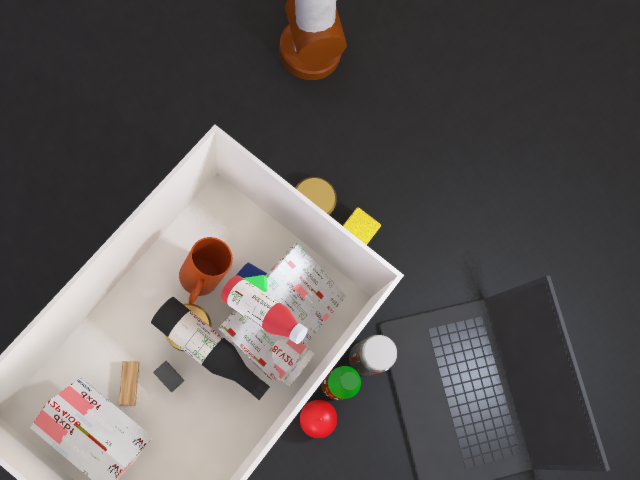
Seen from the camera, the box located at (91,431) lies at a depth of 115 centimetres.
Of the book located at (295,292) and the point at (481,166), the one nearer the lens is the book located at (295,292).
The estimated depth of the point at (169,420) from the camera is 127 centimetres.
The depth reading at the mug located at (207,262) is 134 centimetres.
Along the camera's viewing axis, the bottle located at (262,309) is 114 centimetres out.
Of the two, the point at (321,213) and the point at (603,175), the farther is the point at (603,175).
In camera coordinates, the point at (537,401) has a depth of 128 centimetres.
